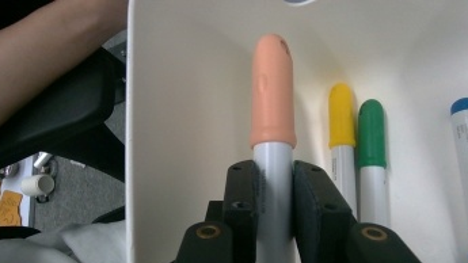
the peach cap compared to the yellow-capped marker, nearer	peach cap
the peach cap physical width (inches)	0.6
